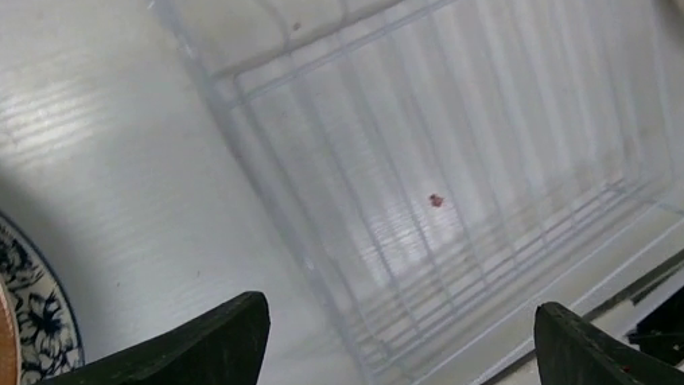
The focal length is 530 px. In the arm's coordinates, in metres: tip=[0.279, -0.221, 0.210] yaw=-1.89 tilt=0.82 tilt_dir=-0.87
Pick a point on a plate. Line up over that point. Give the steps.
Plate: at (50, 341)
Spot straight below the gripper: (251, 217)
Gap right in the image ≈ -0.102 m
Gap up in the image ≈ -0.046 m
Image right, in the arm's axes = (cos(yaw), sin(yaw)) = (cos(-1.89), sin(-1.89)) = (-0.314, -0.949)
Image up, in the arm's axes = (-sin(yaw), cos(yaw)) = (0.949, -0.314)
Move = gap right · image right + gap up · image up = -0.102 · (-0.314, -0.949) + (-0.046) · (0.949, -0.314) = (-0.012, 0.111) m
Goal = tip + move = (0.279, -0.221) + (-0.012, 0.111) = (0.267, -0.110) m
Distance to move = √((-0.012)² + 0.111²) = 0.112 m
Lined up before moving (within 0.02 m)? 0.112 ≥ 0.02, so no
